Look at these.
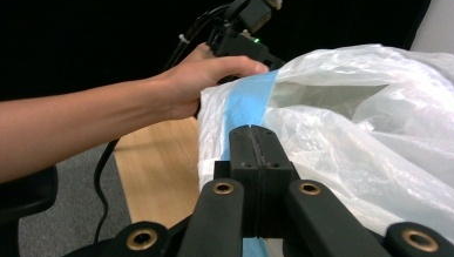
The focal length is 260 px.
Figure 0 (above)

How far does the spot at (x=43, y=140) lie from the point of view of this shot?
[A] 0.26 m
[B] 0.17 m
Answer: A
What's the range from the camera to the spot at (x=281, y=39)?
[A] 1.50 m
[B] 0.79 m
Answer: A
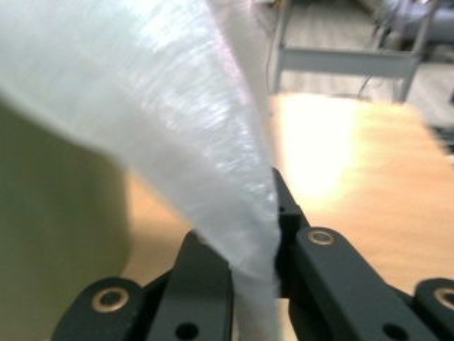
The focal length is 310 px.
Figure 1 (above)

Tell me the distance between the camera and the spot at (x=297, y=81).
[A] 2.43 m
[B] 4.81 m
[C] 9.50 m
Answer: A
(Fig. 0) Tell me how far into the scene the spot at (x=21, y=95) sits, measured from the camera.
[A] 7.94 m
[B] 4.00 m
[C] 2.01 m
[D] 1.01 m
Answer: D
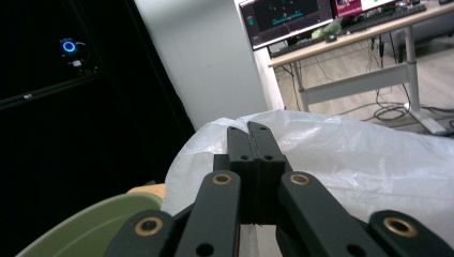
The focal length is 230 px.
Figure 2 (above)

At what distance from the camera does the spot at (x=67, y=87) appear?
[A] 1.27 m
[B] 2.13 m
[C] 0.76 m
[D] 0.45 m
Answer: A
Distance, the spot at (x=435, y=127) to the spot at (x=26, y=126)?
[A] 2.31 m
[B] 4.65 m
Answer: A
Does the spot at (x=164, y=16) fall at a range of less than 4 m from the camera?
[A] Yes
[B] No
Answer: A
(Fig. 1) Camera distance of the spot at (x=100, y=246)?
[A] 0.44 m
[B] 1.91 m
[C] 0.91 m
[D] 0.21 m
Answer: D
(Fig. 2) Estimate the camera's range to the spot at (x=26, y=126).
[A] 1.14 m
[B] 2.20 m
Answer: A
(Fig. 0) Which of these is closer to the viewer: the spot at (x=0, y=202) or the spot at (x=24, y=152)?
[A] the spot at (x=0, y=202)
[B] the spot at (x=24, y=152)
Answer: B
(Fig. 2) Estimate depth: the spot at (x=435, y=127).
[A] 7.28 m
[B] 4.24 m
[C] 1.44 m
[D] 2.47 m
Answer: C
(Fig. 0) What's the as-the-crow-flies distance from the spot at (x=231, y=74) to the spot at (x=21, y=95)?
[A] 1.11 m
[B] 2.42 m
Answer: A
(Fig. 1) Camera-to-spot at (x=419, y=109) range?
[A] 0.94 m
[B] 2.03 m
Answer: B
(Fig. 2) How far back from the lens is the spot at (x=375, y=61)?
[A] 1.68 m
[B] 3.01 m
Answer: B
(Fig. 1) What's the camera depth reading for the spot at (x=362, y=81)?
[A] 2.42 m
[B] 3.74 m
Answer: A
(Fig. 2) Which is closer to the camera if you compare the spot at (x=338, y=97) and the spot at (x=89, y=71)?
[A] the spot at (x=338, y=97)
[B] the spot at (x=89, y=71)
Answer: B
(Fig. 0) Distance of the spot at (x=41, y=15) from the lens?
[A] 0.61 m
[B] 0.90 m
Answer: B
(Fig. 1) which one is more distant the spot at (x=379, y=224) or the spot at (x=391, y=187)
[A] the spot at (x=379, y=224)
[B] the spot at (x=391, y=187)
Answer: B
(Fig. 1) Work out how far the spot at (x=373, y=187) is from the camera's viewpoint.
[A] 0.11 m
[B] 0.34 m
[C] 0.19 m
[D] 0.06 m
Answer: B
